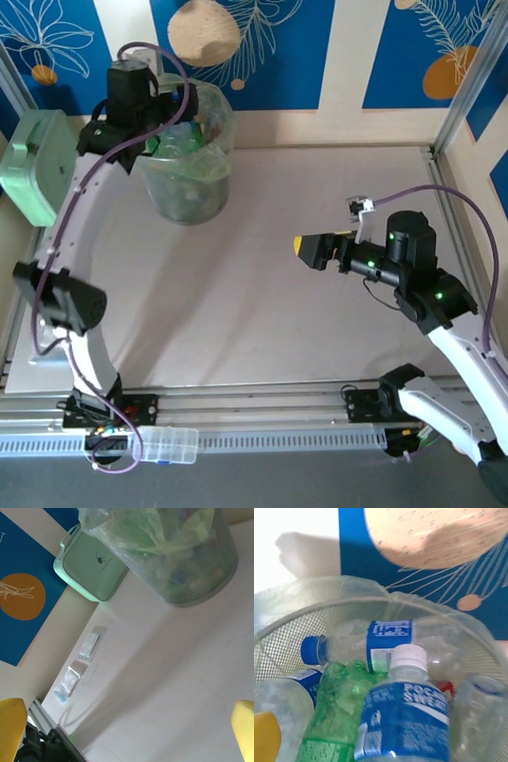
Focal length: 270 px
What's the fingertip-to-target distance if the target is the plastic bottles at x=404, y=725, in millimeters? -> The gap between the jaw tips and the plastic bottles at x=404, y=725 is about 73 mm.
